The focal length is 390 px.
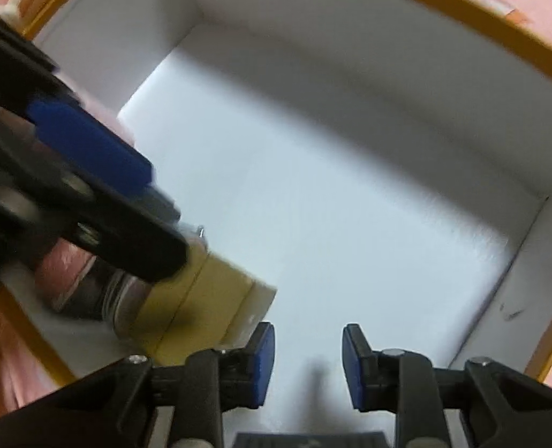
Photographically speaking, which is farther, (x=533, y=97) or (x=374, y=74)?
(x=374, y=74)

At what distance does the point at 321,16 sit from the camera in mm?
255

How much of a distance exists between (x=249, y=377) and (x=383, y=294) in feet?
0.632

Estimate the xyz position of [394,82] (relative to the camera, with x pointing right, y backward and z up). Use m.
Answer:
(0.086, -0.276, 0.105)

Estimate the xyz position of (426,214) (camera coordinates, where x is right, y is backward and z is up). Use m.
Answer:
(0.110, -0.282, 0.007)

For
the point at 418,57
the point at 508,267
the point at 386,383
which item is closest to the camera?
the point at 386,383

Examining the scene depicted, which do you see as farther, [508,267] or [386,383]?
[508,267]

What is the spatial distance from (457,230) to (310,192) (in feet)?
0.373

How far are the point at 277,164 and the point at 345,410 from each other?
188 millimetres

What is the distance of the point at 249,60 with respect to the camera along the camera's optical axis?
13.12 inches

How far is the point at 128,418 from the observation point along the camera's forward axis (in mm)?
66

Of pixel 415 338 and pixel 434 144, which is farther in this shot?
pixel 434 144

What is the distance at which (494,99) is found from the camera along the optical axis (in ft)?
0.704

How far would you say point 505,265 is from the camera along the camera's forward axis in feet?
0.853

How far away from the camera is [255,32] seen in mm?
333

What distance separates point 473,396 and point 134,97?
34.8 cm

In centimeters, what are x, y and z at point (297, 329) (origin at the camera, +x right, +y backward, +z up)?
(1.5, -27.1, -7.3)

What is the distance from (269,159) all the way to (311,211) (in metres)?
0.054

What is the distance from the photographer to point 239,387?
96 mm

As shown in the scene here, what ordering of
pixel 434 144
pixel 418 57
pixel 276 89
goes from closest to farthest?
pixel 418 57, pixel 434 144, pixel 276 89

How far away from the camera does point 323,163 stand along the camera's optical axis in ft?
1.002

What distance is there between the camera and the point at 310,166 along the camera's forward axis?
0.306 meters

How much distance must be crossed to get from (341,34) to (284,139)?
0.313 feet
